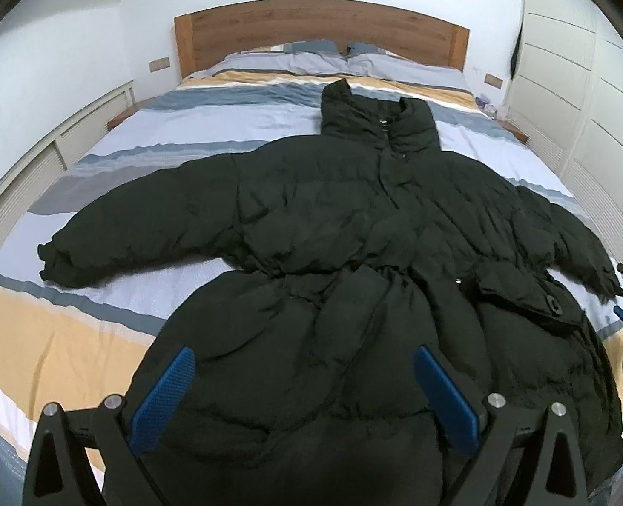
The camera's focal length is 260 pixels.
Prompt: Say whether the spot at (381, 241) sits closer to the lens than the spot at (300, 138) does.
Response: yes

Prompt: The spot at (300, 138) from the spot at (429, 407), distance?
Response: 454 mm

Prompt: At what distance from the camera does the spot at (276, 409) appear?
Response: 161 mm

